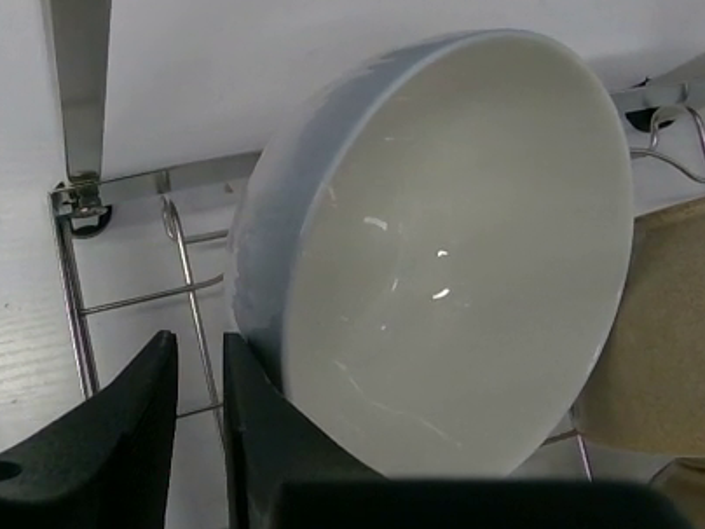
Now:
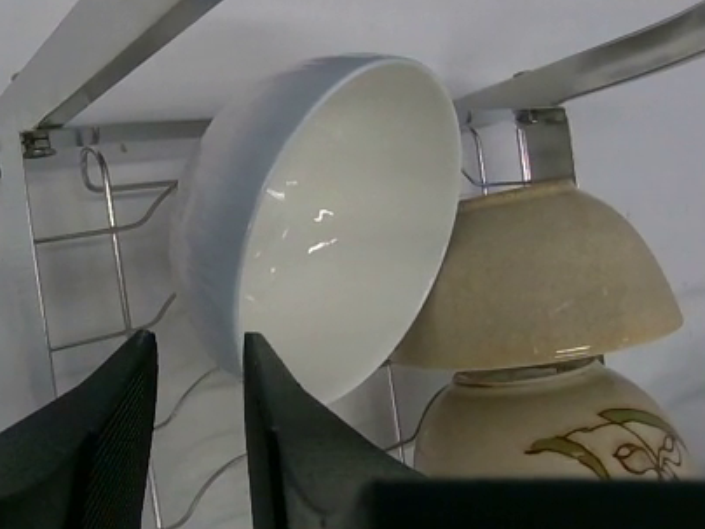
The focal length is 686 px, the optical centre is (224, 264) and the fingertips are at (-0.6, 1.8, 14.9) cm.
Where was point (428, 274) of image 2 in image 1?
[602, 319]
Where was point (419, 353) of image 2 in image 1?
[610, 428]
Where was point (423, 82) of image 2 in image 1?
[546, 60]
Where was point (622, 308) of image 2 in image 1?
out of view
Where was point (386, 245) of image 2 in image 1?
[536, 283]
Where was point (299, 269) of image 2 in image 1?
[419, 324]
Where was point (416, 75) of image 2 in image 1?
[531, 52]
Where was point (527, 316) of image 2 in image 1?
out of view
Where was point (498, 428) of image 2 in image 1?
out of view
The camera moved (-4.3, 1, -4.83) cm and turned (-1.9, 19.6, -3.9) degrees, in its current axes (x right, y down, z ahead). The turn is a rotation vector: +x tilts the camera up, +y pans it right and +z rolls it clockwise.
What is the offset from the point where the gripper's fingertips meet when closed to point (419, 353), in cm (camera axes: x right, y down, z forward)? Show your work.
Match in image 1: (610, 428)
Lens distortion: small
Without the rotation = (610, 428) rotated by (1.9, -19.6, 3.9) degrees = (331, 402)
Parallax in x = 331 - 419 = -88 px
Pixels from centre = 331 - 224 = 107 px
Depth = (focal length * move right - pixels from centre * move ahead) / parallax = (686 * (-4.3) - 107 * (-4.83)) / (-88) = (-2949.8 - (-516.81)) / (-88) = -2432.99 / (-88) = 27.6 cm
Right of the camera = (x - centre x) * depth / focal length = (419 - 224) * 27.6 / 686 = 7.8 cm
Down from the camera = (y - centre y) * depth / focal length = (353 - 264) * 27.6 / 686 = 3.6 cm
From the fingertips = (right, down, depth) - fingertips = (7.8, 3.6, 27.6) - (-0.6, 1.8, 14.9) = (8.4, 1.8, 12.7) cm
If I closed now, would that point be between the fingertips? no
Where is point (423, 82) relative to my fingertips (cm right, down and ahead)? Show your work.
Match in image 1: (546, 60)
Lens distortion: small
Without the rotation = (546, 60) rotated by (1.9, -19.6, 3.9) degrees = (305, 68)
Parallax in x = 305 - 423 = -118 px
Pixels from centre = 305 - 224 = 81 px
Depth = (focal length * move right - pixels from centre * move ahead) / parallax = (686 * (-4.3) - 81 * (-4.83)) / (-118) = (-2949.8 - (-391.23)) / (-118) = -2558.57 / (-118) = 21.7 cm
Right of the camera = (x - centre x) * depth / focal length = (423 - 224) * 21.7 / 686 = 6.3 cm
Down from the camera = (y - centre y) * depth / focal length = (82 - 264) * 21.7 / 686 = -5.8 cm
From the fingertips = (right, down, depth) - fingertips = (6.3, -5.8, 21.7) - (-0.6, 1.8, 14.9) = (6.9, -7.6, 6.8) cm
If I closed now, would that point be between the fingertips? no
